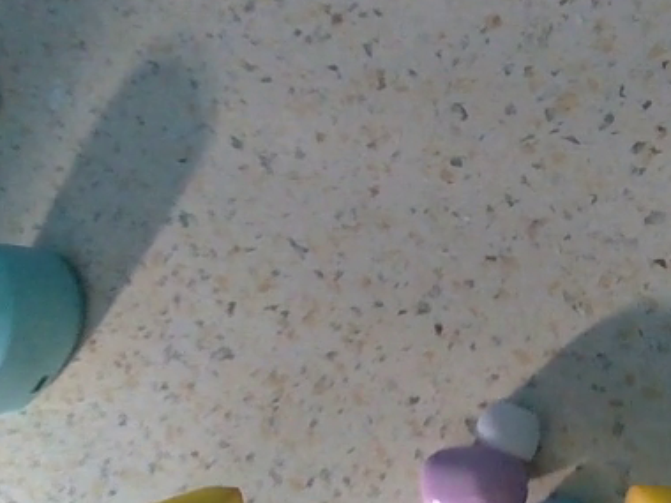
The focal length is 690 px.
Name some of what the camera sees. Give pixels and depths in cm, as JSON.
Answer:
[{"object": "lilac earbud", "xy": [474, 484], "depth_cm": 12.2}, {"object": "table", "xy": [650, 101], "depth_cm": 12.1}]

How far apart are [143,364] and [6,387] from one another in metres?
0.040

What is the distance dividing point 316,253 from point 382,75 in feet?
0.143

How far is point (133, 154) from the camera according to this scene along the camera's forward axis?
206 mm

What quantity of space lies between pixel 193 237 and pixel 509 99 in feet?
0.307

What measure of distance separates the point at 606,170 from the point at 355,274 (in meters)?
0.060

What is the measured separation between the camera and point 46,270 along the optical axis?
0.207m

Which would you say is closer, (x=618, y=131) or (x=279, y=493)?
(x=618, y=131)

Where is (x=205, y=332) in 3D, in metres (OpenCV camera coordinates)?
(-0.033, 0.021, 0.186)

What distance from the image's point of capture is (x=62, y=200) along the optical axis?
0.738 feet

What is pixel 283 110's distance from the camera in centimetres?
17.4

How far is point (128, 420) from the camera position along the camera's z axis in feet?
0.663

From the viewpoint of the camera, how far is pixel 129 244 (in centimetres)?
20.5

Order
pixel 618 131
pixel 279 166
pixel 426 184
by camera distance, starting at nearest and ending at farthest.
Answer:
pixel 618 131, pixel 426 184, pixel 279 166

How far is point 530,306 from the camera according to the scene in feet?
0.435

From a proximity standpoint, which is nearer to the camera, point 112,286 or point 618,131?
point 618,131

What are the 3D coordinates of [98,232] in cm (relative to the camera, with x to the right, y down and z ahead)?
(-6.9, -0.6, 21.4)

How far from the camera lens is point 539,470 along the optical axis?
13.0 cm
